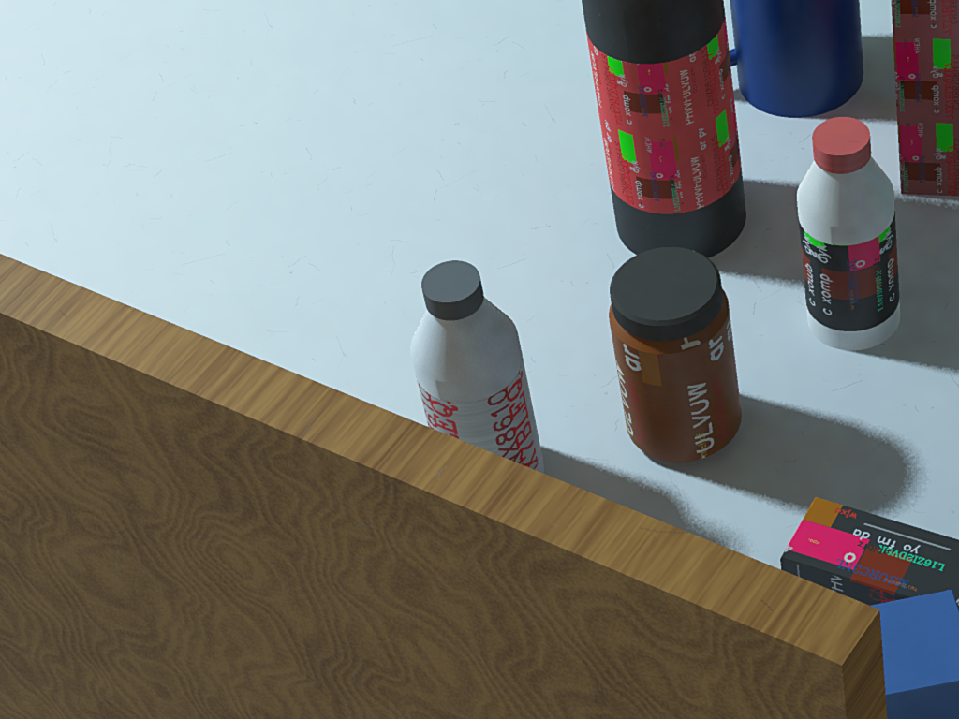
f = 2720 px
(1) Please identify which of the spot at pixel (925,604) and the spot at pixel (226,7) is nearest the camera.
Solution: spot at pixel (925,604)
(2) Is it the case that the bottle located at (473,367) lies farther from the camera than the spot at pixel (873,154)? Yes or no?
Solution: no
(3) Depth to the spot at pixel (686,113), please. In meters, please. Leave out the unit.
Solution: 1.48
(4) Where along the depth axis is the jar located at (674,354), counting from the camera (meters)? Leave out the unit.
Solution: 1.39
(5) How far back from the lens is the spot at pixel (614,229) (meters)? Leave out the unit.
Solution: 1.59
(6) is the spot at pixel (355,270) further away than 0.7 m from cam
Yes or no?
Solution: yes
(7) Quick one: depth of the spot at pixel (652,289) (meters)? Leave out the unit.
Solution: 1.39
